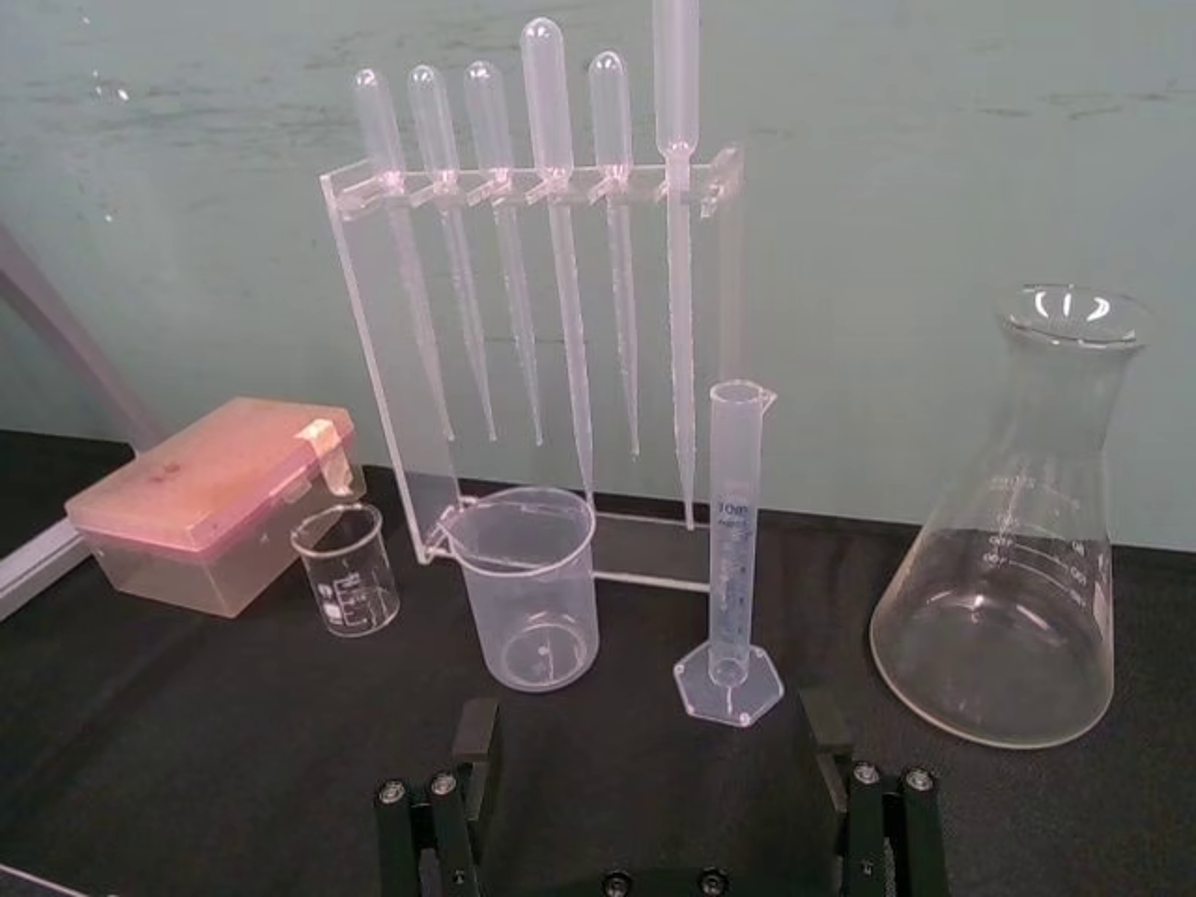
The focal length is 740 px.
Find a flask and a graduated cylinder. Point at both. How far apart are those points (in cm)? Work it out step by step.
Flask: pixel (1002, 598), depth ≈ 26.4 cm
Graduated cylinder: pixel (735, 542), depth ≈ 25.2 cm
Gap across the image ≈ 10.1 cm
Depth gap = 26.4 - 25.2 = 1.2 cm
Straight-line distance = √(gap across the image² + depth gap²) = √(10.1² + 1.2²) = 10.2 cm
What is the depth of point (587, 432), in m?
0.340
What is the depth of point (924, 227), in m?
0.518
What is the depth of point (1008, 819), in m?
0.242
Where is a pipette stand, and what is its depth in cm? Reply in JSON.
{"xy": [413, 346], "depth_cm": 33.1}
